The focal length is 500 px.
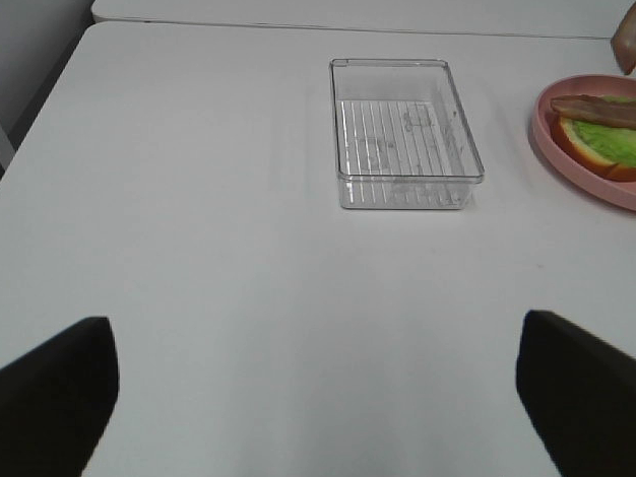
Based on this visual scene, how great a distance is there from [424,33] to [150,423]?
1.938 feet

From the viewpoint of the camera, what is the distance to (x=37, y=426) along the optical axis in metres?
0.09

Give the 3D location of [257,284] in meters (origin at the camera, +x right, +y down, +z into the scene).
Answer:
(-0.050, 0.038, 0.418)

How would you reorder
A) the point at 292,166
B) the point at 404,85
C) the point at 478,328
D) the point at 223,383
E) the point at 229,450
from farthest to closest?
the point at 404,85 → the point at 292,166 → the point at 478,328 → the point at 223,383 → the point at 229,450

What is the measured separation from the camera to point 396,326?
39.8 centimetres

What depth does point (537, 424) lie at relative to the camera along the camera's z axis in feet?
0.38

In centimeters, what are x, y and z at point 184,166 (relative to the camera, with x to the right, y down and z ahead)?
(-13.4, -7.2, 50.2)

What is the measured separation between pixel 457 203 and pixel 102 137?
0.37 metres

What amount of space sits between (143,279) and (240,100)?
0.25 m

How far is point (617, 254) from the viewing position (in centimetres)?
45.4

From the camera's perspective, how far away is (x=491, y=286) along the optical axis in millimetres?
426

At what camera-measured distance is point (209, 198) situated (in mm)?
477

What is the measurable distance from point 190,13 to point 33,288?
1.505ft

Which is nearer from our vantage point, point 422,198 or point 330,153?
point 422,198

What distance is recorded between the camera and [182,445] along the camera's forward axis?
338mm

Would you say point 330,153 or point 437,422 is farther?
point 330,153

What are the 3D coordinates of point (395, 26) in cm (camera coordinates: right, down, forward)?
(10.9, -29.6, 69.4)

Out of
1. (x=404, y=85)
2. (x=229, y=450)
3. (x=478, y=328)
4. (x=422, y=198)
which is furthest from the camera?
(x=404, y=85)

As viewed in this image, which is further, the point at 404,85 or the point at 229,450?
the point at 404,85

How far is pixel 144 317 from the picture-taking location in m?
0.40

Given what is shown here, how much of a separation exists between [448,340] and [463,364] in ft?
0.07

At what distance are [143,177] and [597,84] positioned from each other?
52.2cm

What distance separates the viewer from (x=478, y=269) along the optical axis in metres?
0.44
